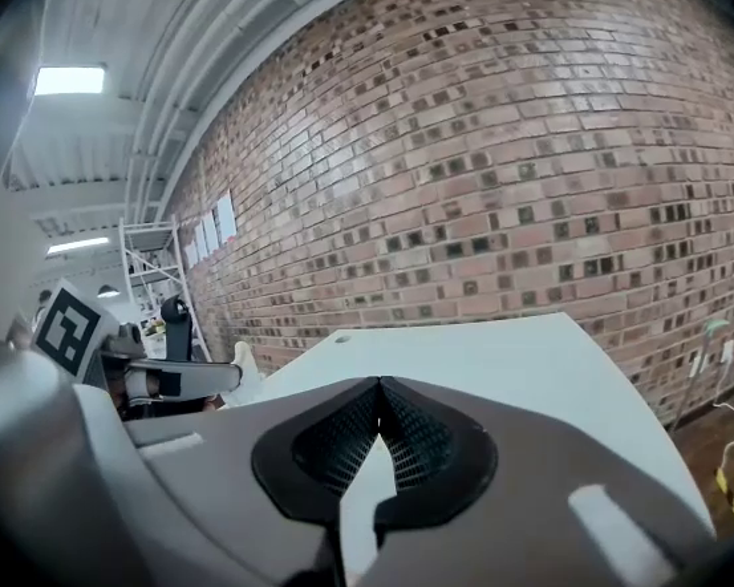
Is point <226, 351> nearer to the camera than point <240, 149>, or the other way round?
A) point <240, 149>
B) point <226, 351>
A
I want to know how far point <408, 315> is from point <240, 149>.
A) 383.6 cm
B) 656.6 cm
C) 224.2 cm
D) 131.0 cm
D
Estimate depth: point <389, 268>.
A) 67.2 cm
B) 40.0 cm
A
Between point <226, 351> and point <409, 112>, how far is it?
A) 437.4 cm
B) 212.4 cm
C) 1854.3 cm
D) 900.6 cm
B
Compute the depth of point <523, 164> in camera coordinates.
A) 63.5 cm
B) 39.3 cm
B
